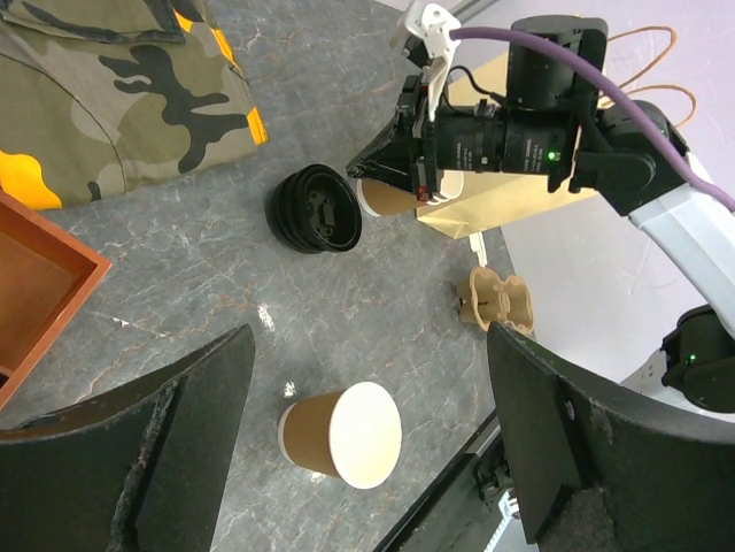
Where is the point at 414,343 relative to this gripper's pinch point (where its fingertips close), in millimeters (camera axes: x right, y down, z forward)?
(56, 71, 468)

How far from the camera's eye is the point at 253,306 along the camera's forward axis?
442 millimetres

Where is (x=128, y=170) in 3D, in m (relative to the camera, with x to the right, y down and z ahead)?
(-0.194, -0.084, 0.353)

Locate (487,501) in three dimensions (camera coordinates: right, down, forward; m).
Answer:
(0.166, 0.328, 0.655)

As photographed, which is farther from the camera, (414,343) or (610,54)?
(610,54)

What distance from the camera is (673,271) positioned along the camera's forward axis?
2.570 ft

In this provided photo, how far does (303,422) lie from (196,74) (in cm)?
32.5

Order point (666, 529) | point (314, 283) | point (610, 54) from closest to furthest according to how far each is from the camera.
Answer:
point (666, 529), point (314, 283), point (610, 54)

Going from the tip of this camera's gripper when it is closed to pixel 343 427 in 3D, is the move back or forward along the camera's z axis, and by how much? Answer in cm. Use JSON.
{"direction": "forward", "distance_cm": 22.3}

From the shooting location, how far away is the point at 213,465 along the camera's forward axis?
0.365ft

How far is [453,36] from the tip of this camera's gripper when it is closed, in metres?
0.267

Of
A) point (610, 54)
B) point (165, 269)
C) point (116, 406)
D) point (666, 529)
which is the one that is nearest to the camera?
point (666, 529)

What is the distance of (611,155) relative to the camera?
0.332 meters

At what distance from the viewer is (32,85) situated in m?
0.306

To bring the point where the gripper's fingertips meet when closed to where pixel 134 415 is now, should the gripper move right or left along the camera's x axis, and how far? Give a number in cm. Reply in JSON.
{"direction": "left", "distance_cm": 4.0}

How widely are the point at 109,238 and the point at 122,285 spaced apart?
39mm

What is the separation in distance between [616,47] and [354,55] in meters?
0.455

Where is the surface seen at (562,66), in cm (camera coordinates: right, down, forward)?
(13.6, -15.3, 32.2)

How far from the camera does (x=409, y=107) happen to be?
0.363 metres

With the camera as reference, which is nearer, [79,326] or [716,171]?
[79,326]

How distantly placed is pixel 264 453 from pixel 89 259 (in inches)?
9.01

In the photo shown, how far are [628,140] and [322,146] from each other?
35.2 centimetres

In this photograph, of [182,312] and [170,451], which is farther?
[182,312]

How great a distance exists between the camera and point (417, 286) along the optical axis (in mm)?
654

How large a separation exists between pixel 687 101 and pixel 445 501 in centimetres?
71.9

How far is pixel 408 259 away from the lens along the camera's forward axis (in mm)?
651

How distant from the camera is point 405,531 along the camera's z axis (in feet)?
1.750
